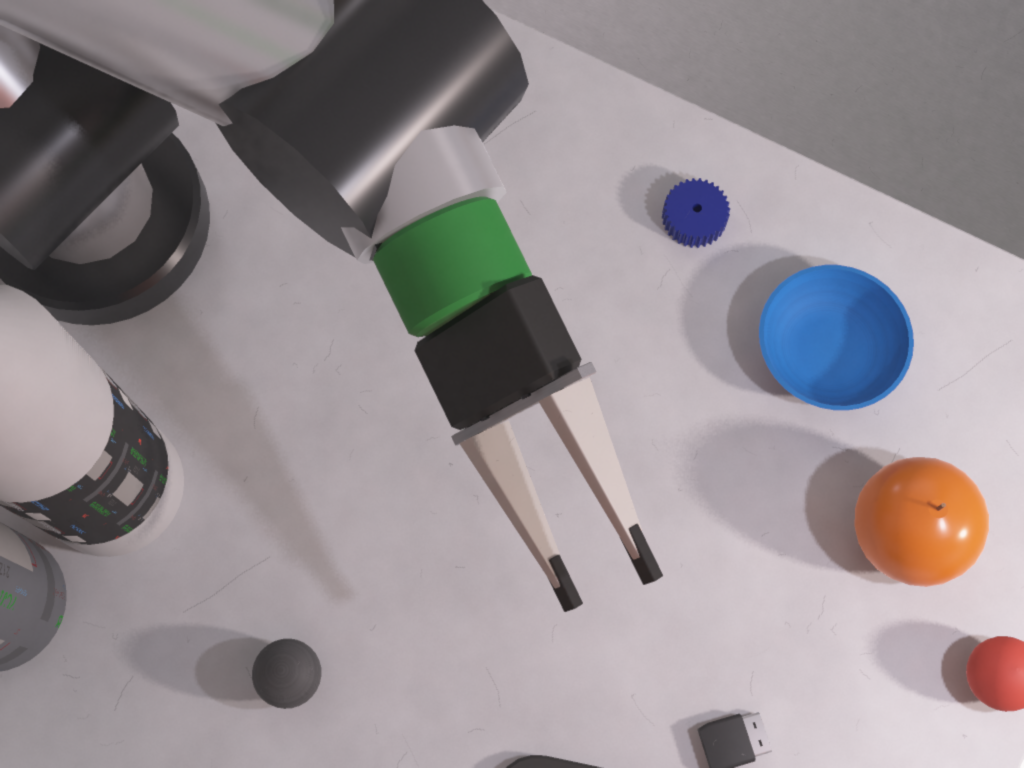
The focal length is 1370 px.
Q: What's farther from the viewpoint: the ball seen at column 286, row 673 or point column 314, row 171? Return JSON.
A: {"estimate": "ball seen at column 286, row 673"}
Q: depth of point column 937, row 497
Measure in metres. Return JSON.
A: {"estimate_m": 0.772}
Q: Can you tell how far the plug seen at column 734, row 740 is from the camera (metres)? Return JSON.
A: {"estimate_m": 0.791}
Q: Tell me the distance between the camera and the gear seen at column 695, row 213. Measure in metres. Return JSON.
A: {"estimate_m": 0.882}
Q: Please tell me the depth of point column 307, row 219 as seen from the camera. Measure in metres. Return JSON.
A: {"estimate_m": 0.721}
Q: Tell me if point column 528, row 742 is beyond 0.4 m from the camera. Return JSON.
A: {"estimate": true}
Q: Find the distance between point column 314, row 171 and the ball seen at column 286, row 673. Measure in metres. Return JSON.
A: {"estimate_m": 0.298}
